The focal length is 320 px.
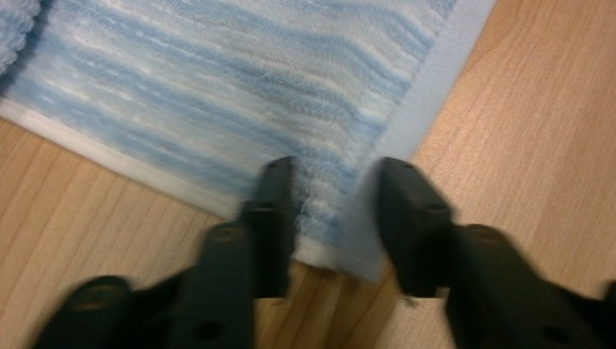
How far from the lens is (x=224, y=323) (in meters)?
0.048

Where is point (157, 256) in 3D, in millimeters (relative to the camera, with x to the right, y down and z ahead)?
(-53, 29, 110)

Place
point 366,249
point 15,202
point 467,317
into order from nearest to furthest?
point 467,317 → point 366,249 → point 15,202

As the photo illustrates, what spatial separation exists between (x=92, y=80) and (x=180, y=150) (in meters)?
0.045

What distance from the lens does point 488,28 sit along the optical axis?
0.388 ft

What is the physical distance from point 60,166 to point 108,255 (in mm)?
38

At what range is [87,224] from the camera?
0.368 ft

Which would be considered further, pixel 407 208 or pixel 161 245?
pixel 161 245

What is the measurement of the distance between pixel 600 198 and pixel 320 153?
0.100m

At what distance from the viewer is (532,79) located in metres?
0.115

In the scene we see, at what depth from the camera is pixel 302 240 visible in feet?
0.306

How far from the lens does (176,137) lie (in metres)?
0.117

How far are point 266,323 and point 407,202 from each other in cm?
6.7

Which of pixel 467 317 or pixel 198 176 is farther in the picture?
pixel 198 176

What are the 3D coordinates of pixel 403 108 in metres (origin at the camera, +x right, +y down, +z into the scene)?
(0.030, -0.021, 0.099)

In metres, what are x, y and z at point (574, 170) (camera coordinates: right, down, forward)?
(0.094, -0.001, 0.110)

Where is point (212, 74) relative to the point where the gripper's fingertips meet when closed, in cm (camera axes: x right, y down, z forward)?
(-4.6, -4.5, 0.6)

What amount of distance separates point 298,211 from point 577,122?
0.346 ft

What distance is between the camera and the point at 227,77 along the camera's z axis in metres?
0.119

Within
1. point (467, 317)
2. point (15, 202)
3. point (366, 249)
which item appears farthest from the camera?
point (15, 202)

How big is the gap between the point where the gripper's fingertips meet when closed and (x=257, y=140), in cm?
3.4

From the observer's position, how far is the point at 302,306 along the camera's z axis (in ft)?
0.354

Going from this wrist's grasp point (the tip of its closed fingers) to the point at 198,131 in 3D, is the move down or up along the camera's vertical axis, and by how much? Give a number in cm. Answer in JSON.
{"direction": "up", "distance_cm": 2.3}

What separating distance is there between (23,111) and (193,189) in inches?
2.84

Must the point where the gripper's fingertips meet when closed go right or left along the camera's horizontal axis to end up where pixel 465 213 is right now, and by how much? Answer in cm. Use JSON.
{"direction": "right", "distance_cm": 4.5}

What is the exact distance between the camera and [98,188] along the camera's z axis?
114mm

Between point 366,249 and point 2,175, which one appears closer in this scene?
point 366,249
